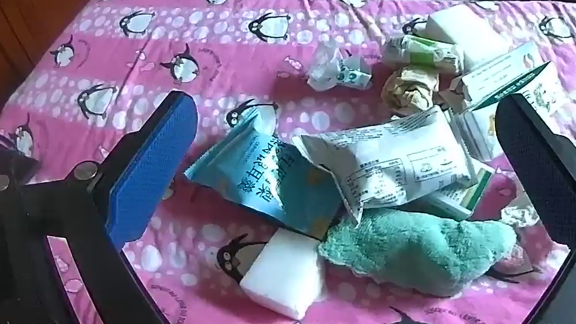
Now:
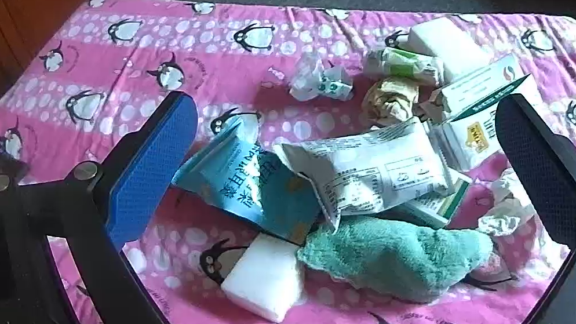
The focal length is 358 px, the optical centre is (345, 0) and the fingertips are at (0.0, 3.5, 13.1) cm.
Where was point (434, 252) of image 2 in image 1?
[459, 245]
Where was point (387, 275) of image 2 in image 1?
[411, 269]
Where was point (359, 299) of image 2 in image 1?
[381, 294]
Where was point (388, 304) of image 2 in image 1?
[410, 298]
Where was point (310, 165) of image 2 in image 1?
[331, 157]
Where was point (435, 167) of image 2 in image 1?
[458, 157]
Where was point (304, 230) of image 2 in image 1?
[325, 224]
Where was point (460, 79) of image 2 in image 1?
[480, 66]
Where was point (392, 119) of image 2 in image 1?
[413, 108]
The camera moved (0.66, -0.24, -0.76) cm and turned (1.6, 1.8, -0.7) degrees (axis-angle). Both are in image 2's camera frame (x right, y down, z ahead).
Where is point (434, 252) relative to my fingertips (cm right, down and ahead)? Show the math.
Same point in image 1: (459, 245)
Lens distortion: too large to triangulate
Depth: about 19.0 cm
Right of the camera: about 5.9 cm
Down from the camera: about 16.8 cm
Offset = (right, down, depth) - fingertips = (5.9, 16.8, 19.0) - (0.0, 3.5, 13.1) = (5.9, 13.3, 5.9) cm
Would closing now pinch that exact spot? no
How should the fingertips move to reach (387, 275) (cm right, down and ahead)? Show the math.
Same point in image 1: (411, 269)
Lens distortion: too large to triangulate
Depth: about 18.7 cm
Right of the camera: about 2.8 cm
Down from the camera: about 18.5 cm
Offset = (right, down, depth) - fingertips = (2.8, 18.5, 18.7) - (0.0, 3.5, 13.1) = (2.8, 15.0, 5.6) cm
Would closing now pinch that exact spot? no
